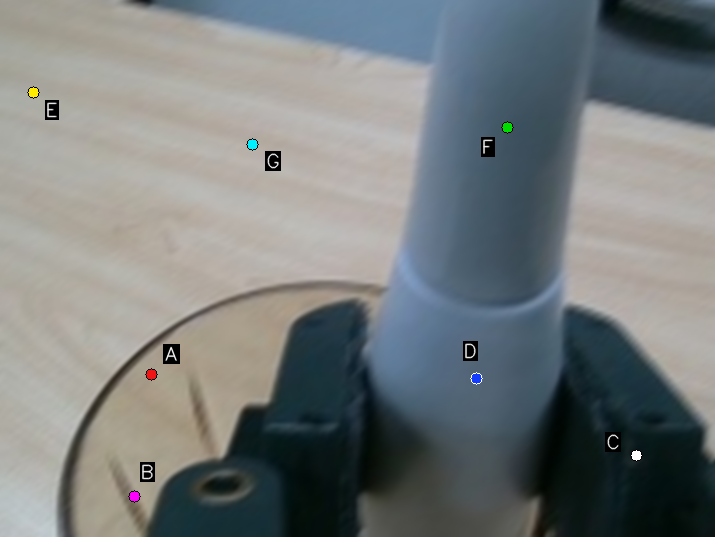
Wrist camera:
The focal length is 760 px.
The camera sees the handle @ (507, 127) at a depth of 7.0 cm.
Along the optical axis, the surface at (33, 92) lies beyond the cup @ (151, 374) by 28.1 cm.
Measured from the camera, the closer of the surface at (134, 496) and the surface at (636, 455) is the surface at (636, 455).
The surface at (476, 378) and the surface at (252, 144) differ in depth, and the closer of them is the surface at (476, 378).
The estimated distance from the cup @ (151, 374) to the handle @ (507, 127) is 9.0 cm.
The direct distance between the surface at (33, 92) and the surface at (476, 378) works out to 40.0 cm.
